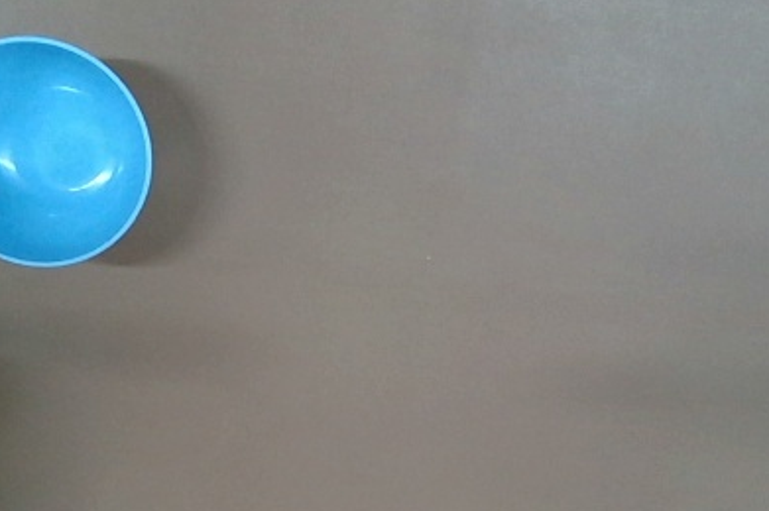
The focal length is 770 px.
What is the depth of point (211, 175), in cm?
50.8
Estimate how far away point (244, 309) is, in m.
0.530
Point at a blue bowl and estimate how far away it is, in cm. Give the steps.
Position in the image: (36, 148)
Edge pixels: (35, 38), (35, 266)
Size in pixels = 266 - 38 = 228 px
Actual size ≈ 13.5 cm
Depth = focal length · actual size / size in pixels = 770 · 13.5 / 228 = 45.6 cm
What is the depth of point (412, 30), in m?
0.490
